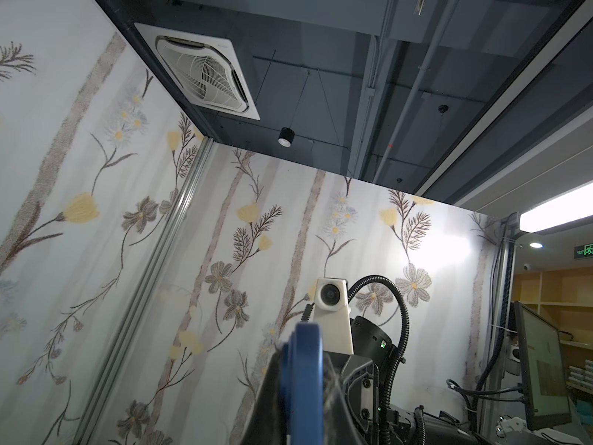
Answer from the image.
Need depth of the spot at pixel (427,274) from the camera. Answer in m. 0.748
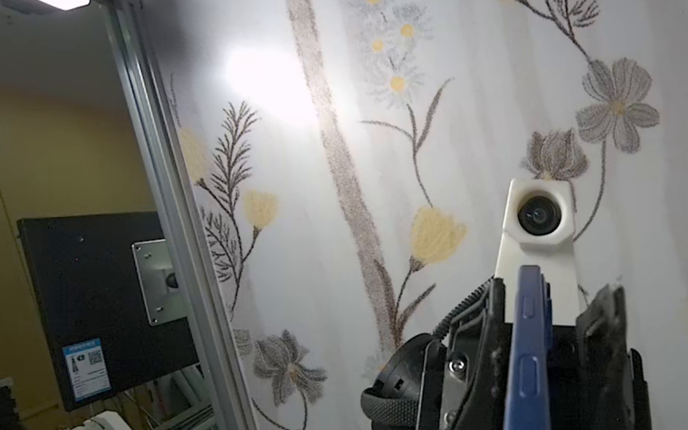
Need depth of the spot at pixel (173,208) from the camera. Answer in m. 0.806
